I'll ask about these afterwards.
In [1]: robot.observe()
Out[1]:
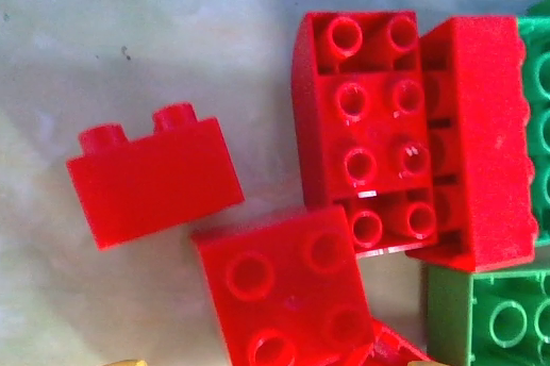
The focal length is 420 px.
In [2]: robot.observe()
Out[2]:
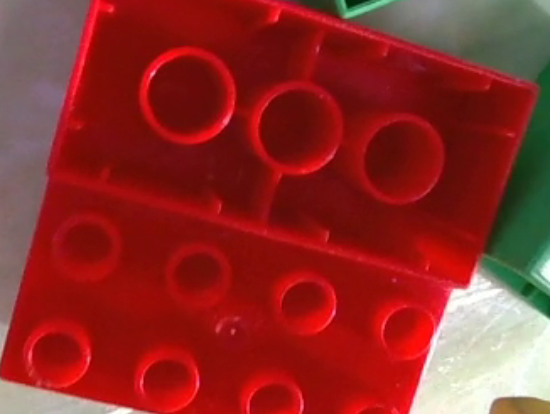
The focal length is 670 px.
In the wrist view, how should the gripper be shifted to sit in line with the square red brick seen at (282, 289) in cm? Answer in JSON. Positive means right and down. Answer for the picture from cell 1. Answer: {"right_cm": 0.1, "down_cm": -2.1}
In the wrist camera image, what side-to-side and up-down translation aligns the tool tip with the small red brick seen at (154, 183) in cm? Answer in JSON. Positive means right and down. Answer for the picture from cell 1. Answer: {"right_cm": -2.7, "down_cm": -3.6}
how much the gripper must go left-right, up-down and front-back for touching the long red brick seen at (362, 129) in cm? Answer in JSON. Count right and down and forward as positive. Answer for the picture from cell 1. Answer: {"right_cm": 2.2, "down_cm": -4.1, "forward_cm": 3.8}
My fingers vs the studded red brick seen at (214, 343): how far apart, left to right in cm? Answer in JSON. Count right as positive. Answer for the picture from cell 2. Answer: {"right_cm": -0.1}
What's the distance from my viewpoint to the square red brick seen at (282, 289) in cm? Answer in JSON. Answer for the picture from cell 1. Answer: {"result_cm": 8.3}
